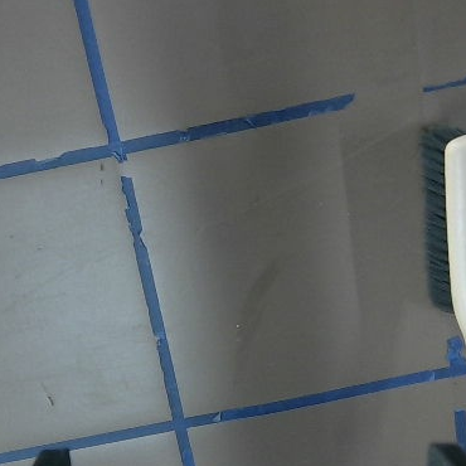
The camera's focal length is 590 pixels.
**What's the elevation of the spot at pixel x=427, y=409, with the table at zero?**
0.000m

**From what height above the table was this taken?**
0.450m

